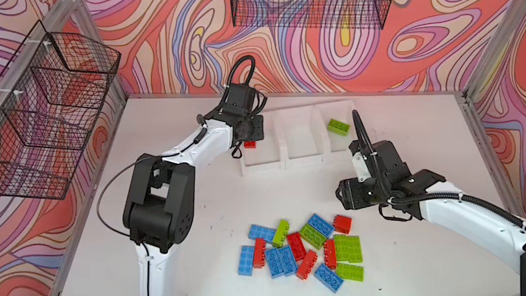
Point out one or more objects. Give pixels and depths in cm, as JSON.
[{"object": "blue lego brick", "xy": [323, 227], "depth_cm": 91.8}, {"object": "small red lego brick", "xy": [341, 223], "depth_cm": 92.8}, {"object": "blue lego brick", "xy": [267, 234], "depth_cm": 90.8}, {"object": "green lego brick narrow", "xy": [283, 225], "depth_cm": 91.0}, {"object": "green lego brick", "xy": [346, 272], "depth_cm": 85.2}, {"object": "blue lego brick", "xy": [323, 274], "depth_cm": 84.7}]
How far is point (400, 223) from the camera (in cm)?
71.9
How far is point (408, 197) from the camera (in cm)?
63.2
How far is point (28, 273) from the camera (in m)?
0.805
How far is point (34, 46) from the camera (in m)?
0.798
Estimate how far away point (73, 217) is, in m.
0.985
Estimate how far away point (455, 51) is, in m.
1.164
